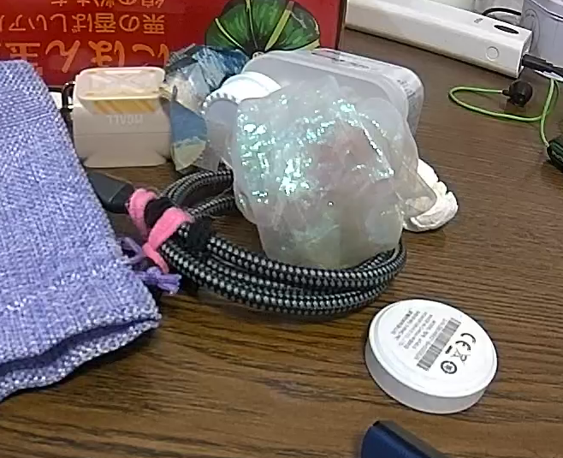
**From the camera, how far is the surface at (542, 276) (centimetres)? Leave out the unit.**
23.8

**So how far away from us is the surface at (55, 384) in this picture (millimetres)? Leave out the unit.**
162

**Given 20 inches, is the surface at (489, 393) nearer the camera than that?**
Yep

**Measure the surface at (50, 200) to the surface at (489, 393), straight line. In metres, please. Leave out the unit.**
0.150

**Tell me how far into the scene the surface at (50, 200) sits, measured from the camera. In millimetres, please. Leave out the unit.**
196

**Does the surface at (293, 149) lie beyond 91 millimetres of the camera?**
Yep

